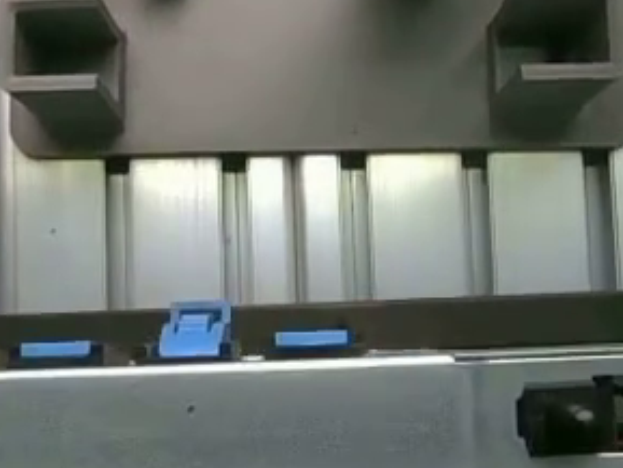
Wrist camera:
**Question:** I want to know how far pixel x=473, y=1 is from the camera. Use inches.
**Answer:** about 11.8 in

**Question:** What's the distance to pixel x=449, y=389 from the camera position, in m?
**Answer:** about 0.112 m

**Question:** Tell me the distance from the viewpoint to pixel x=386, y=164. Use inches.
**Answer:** about 11.6 in

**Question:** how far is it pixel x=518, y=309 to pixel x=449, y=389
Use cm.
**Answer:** about 16.1 cm

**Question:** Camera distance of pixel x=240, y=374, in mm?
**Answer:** about 112 mm

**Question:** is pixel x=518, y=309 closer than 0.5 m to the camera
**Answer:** yes

